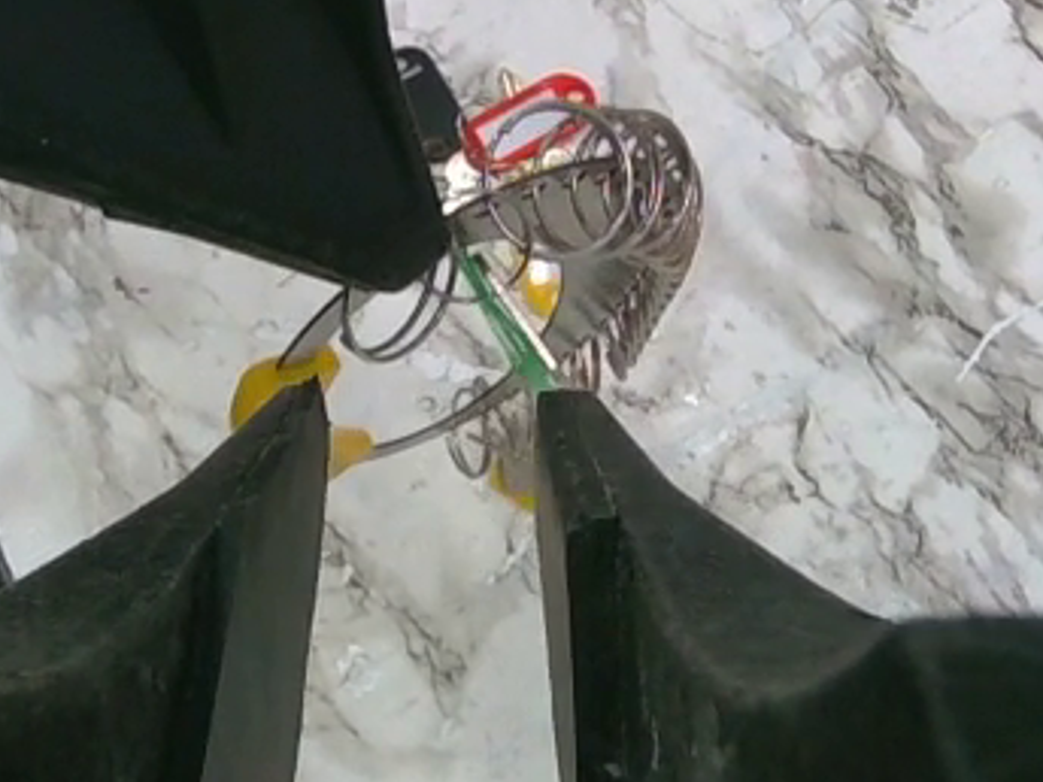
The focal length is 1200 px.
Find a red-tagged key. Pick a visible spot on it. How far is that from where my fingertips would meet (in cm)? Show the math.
Where the fingertips would meet: at (429, 407), depth ≈ 14.9 cm
Red-tagged key: at (501, 134), depth ≈ 40.0 cm
Ahead = object depth − fingertip depth = 40.0 − 14.9 = 25.1 cm
Right of the fingertips ≈ 1.3 cm
Down from the fingertips ≈ -6.0 cm
Straight-line distance = √(ahead² + right² + down²) = √(25.1² + 1.3² + (-6.0)²) = 25.8 cm
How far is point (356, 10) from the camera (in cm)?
13.9
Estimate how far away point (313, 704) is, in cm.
35.9
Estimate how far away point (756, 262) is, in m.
0.379
